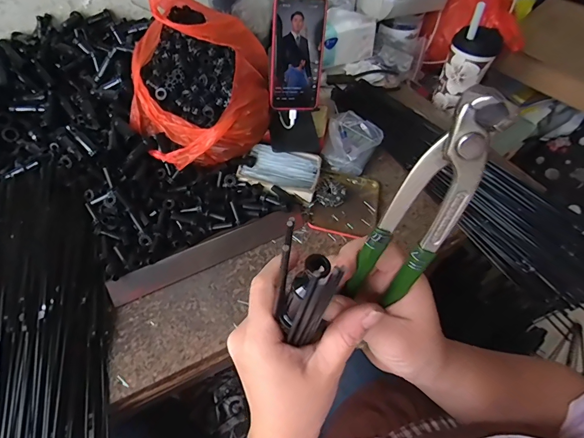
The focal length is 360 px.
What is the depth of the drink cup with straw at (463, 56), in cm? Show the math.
Endpoints: (483, 2), (438, 108)
Real size: about 23.1 cm
Size in the image = sqrt((483 - 438)^2 + (108 - 2)^2) = 115 px
Distance from the camera = focal length * real size / size in the image = 360 * 23.1 / 115 = 72.3 cm
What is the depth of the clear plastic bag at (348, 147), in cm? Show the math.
Endpoints: (362, 118), (332, 170)
Real size: about 10.4 cm
Size in the image = sqrt((362 - 332)^2 + (170 - 118)^2) = 60 px
Distance from the camera = focal length * real size / size in the image = 360 * 10.4 / 60 = 62.4 cm
